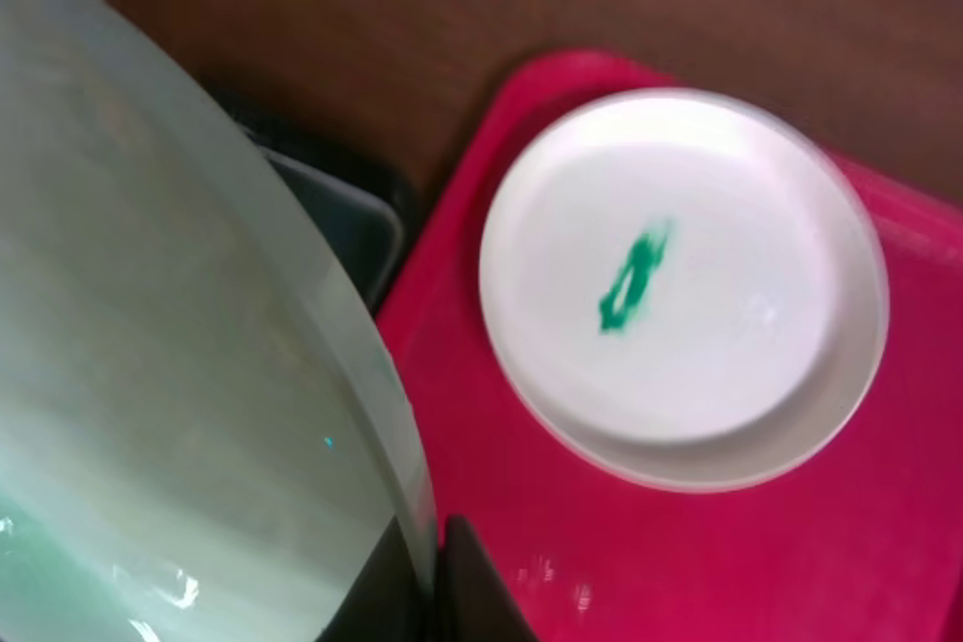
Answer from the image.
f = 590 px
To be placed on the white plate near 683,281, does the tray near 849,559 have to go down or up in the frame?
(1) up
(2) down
(1)
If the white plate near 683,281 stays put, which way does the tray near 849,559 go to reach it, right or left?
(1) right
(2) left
(2)
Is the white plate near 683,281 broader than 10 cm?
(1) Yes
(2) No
(1)
